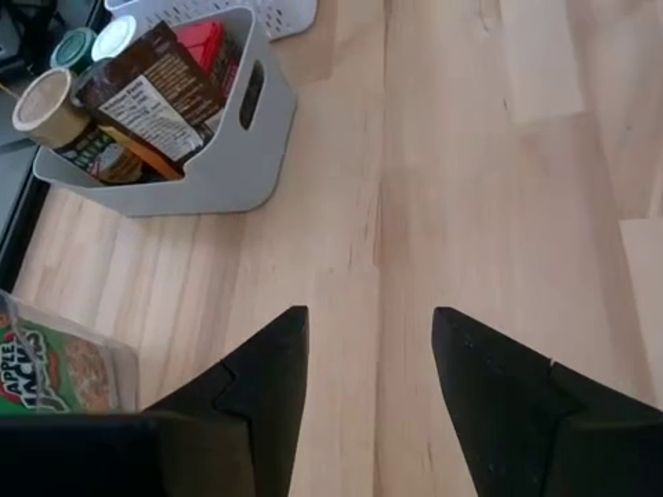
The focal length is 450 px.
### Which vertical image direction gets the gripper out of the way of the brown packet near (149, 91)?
down

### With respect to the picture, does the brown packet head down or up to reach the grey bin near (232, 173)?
down

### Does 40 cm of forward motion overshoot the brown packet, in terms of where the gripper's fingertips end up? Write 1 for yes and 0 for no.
1

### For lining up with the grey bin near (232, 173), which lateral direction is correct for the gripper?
left

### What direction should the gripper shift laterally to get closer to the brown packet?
left

